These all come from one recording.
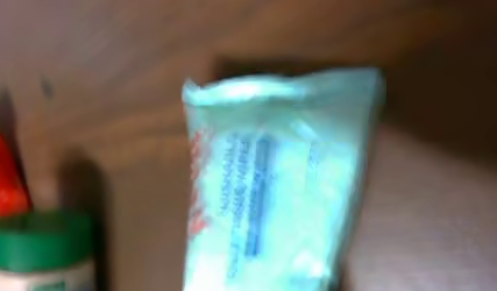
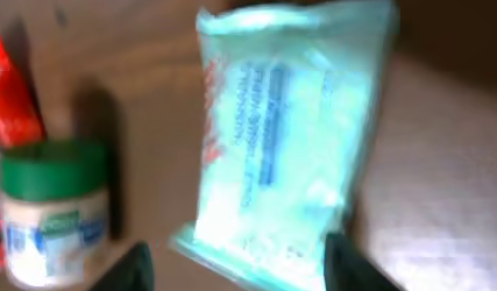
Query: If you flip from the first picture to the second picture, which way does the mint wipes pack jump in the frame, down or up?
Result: Up
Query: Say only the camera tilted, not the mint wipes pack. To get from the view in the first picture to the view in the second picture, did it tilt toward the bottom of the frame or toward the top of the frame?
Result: Toward the bottom of the frame
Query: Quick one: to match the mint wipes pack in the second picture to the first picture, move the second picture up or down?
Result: Down
